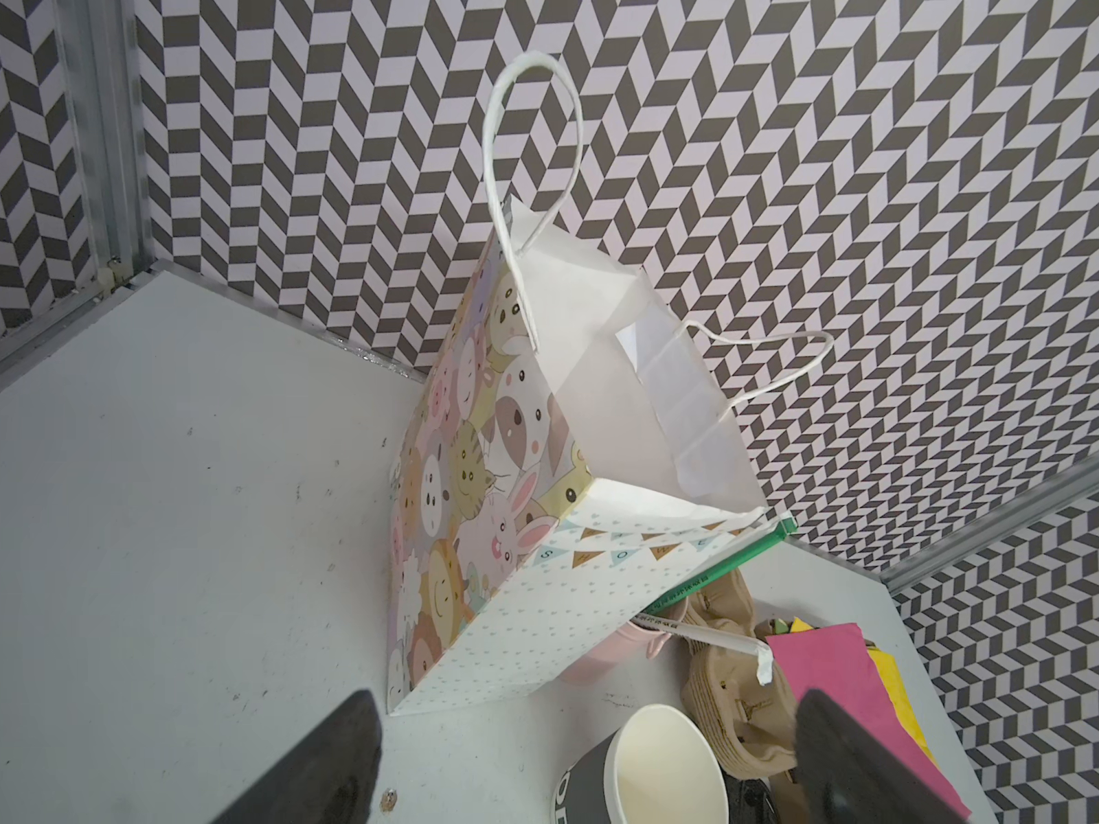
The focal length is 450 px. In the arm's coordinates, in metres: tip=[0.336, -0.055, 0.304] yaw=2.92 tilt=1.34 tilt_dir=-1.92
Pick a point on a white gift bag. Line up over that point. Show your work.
White gift bag: pixel (576, 485)
Going straight down, the gripper lands: below the picture
Offset right in the picture: about 0.013 m
Offset up in the picture: about 0.084 m
Picture right, in the arm's axes = (cos(yaw), sin(yaw)) = (cos(2.92), sin(2.92)) = (-0.976, 0.220)
Picture up, in the arm's axes = (-sin(yaw), cos(yaw)) = (-0.220, -0.976)
Move = offset right * picture right + offset up * picture up = 0.013 * (-0.976, 0.220) + 0.084 * (-0.220, -0.976) = (-0.031, -0.079) m
Target = tip + move = (0.336, -0.055) + (-0.031, -0.079) = (0.305, -0.134) m
Length of the move = sqrt((-0.031)^2 + (-0.079)^2) = 0.085 m
Lined up to begin with (within 0.02 m)? 0.085 >= 0.02, so no
